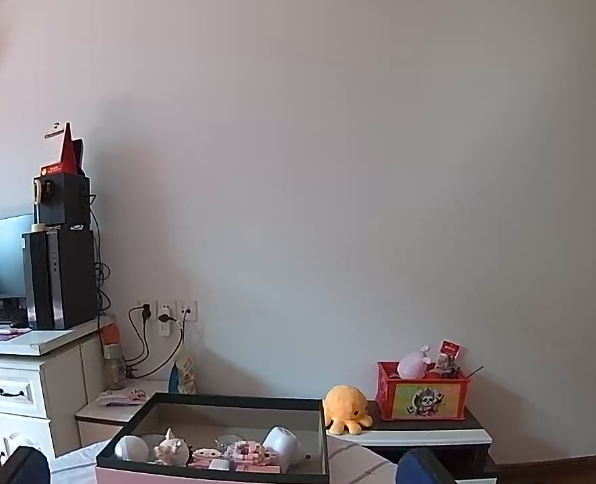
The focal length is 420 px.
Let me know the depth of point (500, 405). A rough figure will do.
about 157 cm
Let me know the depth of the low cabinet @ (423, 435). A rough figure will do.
about 125 cm
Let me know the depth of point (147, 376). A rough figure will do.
about 157 cm
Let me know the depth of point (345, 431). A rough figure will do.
about 128 cm
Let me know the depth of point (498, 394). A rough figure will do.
about 157 cm
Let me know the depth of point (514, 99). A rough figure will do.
about 163 cm
